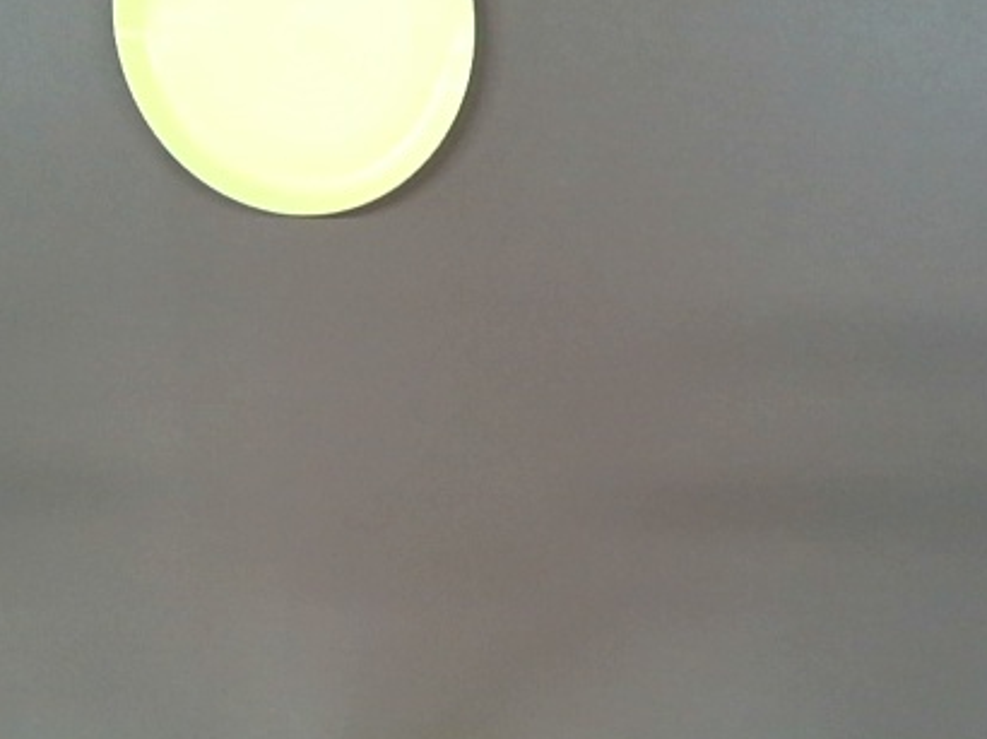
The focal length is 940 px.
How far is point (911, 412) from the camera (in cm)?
57.5
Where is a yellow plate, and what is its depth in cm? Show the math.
Pixel: (294, 49)
Opposite edges: (119, 57), (473, 57)
Apparent size = 473 - 119 = 354 px
True size: about 18.6 cm
Distance = focal length * true size / apparent size = 940 * 18.6 / 354 = 49.4 cm
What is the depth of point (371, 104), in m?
0.504
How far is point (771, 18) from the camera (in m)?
0.489
